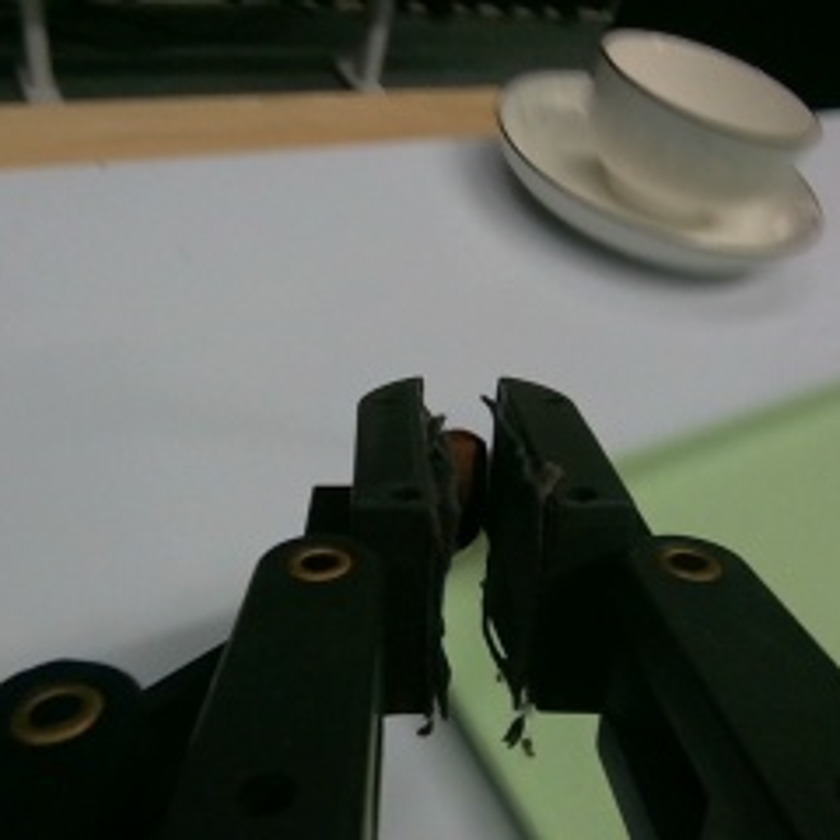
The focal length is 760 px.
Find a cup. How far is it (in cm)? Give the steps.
Pixel: (705, 131)
Endpoints: (593, 100), (792, 166)
Apparent span = sqrt((792 - 593)^2 + (166 - 100)^2) = 210 px
Actual span ≈ 9.9 cm
Depth = focal length * actual span / apparent span = 760 * 9.9 / 210 = 35.8 cm
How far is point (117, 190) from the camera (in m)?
0.340
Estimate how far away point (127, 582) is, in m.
0.214
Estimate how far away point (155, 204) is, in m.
0.339
